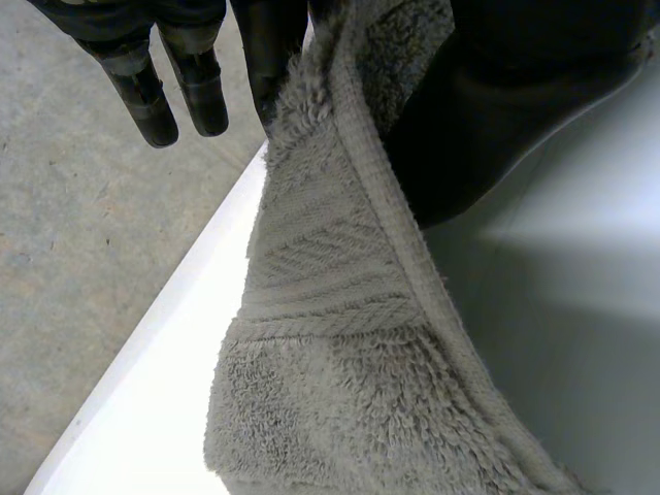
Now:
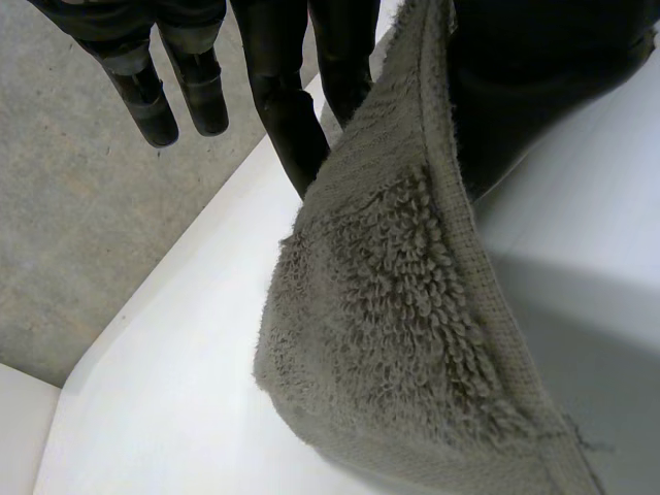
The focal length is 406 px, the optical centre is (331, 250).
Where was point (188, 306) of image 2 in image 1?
[140, 412]
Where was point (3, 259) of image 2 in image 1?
out of view
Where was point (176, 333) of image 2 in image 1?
[127, 447]
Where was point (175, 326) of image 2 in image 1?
[126, 437]
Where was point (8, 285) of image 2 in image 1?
out of view
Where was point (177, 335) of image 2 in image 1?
[127, 449]
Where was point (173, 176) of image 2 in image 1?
[125, 261]
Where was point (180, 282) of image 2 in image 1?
[135, 379]
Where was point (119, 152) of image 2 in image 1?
[64, 244]
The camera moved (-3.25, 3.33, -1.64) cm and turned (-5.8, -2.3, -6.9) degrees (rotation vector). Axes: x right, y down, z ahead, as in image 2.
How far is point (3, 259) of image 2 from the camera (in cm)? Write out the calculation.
In image 1: out of view, so can't triangulate
Depth by eye ≈ 53.6 cm
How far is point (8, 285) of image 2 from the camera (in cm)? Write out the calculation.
In image 1: out of view, so can't triangulate
Depth by eye ≈ 54.4 cm
